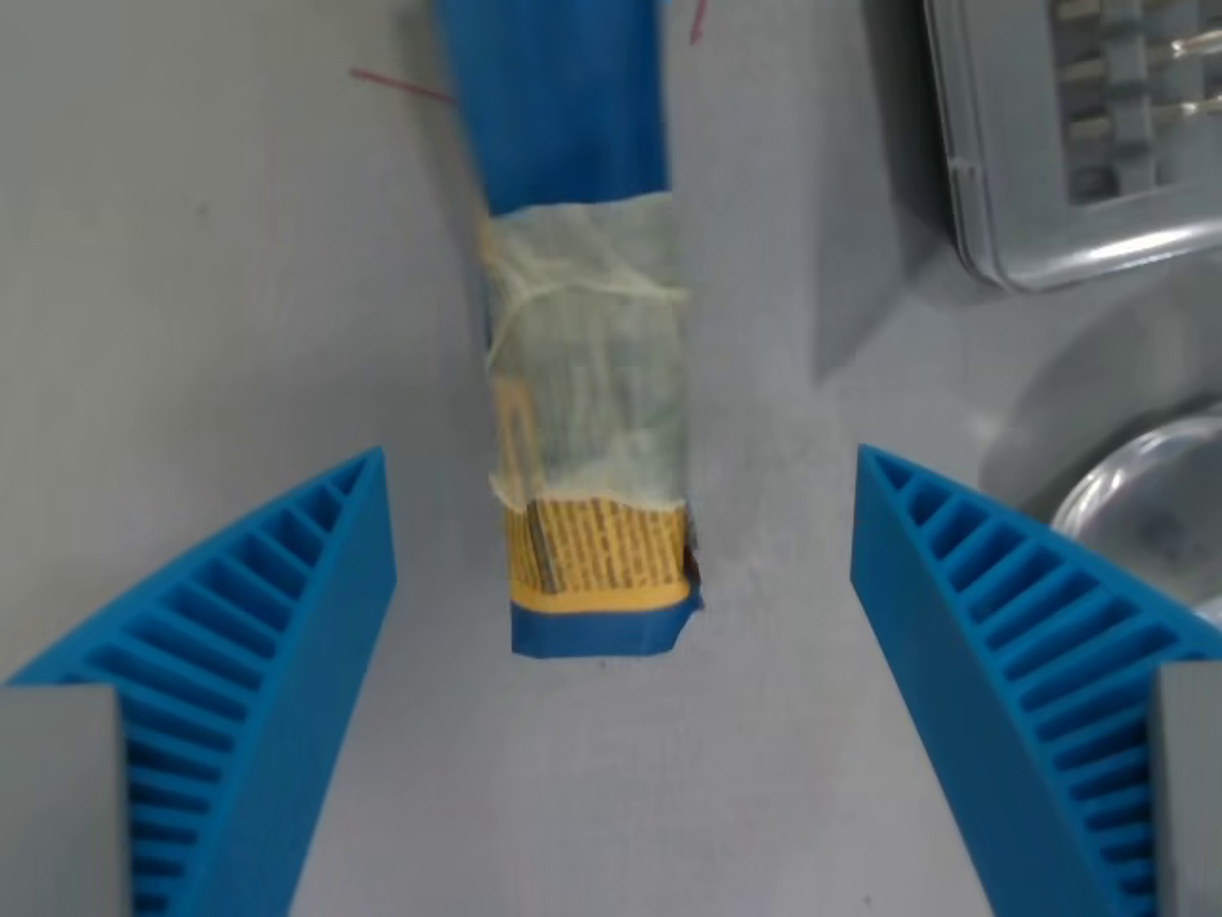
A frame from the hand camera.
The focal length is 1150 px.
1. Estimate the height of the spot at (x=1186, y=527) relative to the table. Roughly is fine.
3 centimetres.
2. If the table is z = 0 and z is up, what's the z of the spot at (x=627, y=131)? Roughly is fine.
3 centimetres.
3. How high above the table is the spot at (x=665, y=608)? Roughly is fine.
3 centimetres.
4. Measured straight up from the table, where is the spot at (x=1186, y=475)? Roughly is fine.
2 centimetres.
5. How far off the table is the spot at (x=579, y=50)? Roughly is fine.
3 centimetres.
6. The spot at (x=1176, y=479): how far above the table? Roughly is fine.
2 centimetres.
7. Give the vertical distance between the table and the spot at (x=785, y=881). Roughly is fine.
0 centimetres.
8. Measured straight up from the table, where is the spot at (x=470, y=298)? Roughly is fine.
0 centimetres.
